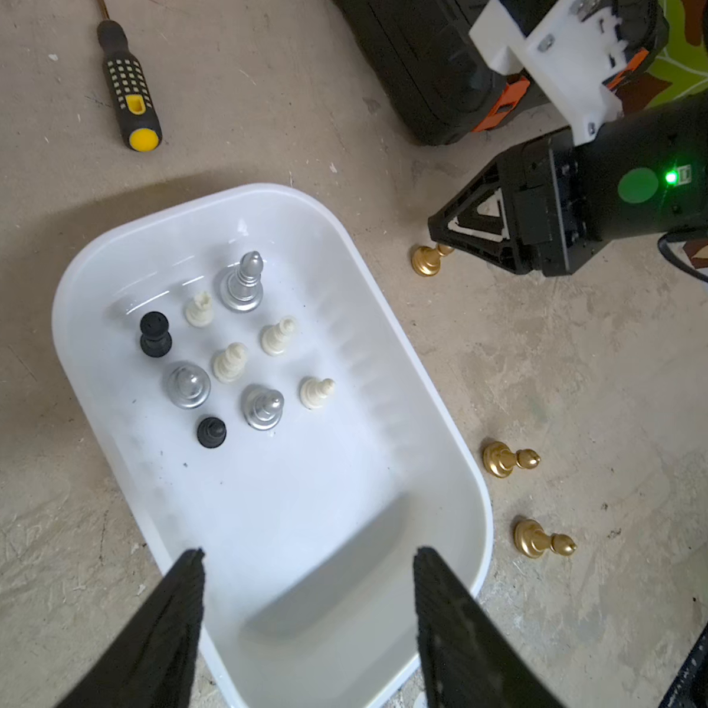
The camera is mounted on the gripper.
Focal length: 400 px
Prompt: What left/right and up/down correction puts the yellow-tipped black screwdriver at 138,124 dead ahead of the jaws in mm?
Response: Shift 112 millimeters left and 93 millimeters up.

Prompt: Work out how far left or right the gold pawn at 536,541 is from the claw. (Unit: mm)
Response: It's 164 millimeters right.

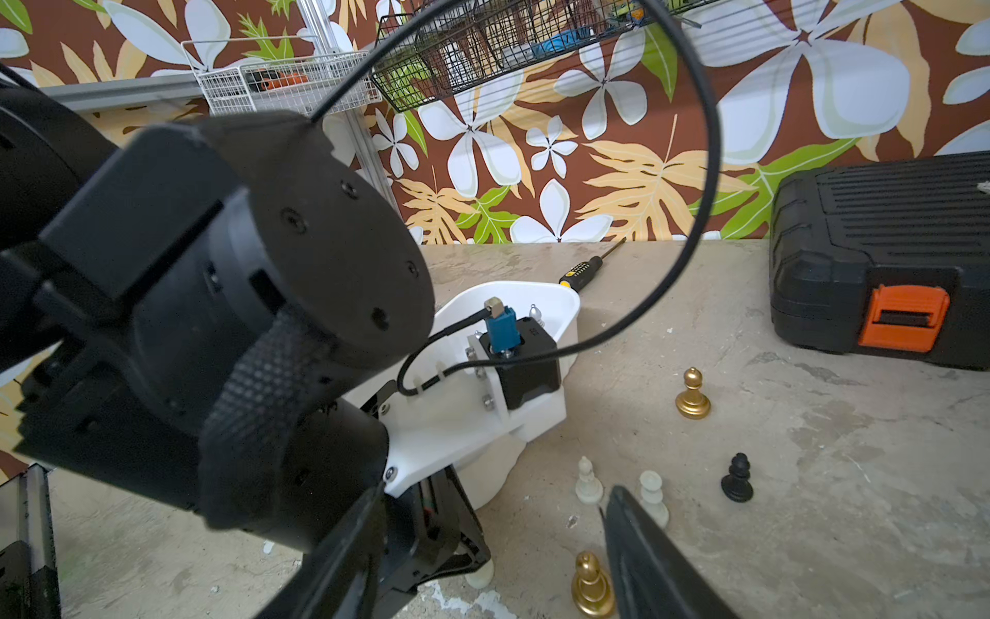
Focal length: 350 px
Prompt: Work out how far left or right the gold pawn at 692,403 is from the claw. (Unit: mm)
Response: It's 161 millimeters right.

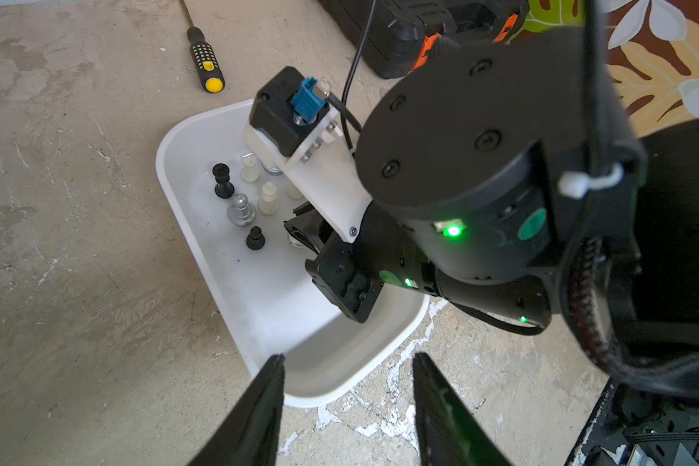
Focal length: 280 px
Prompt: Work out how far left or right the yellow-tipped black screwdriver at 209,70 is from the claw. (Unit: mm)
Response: It's 162 millimeters left.

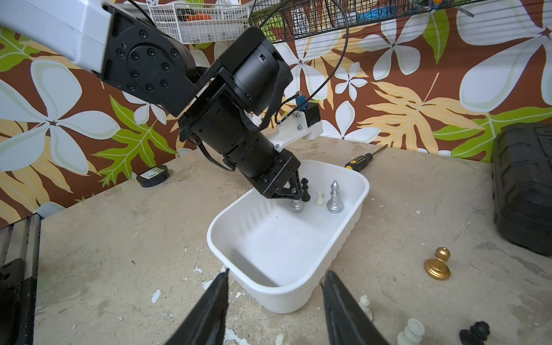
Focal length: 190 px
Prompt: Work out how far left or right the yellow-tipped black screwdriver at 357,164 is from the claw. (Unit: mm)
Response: It's 181 millimeters right.

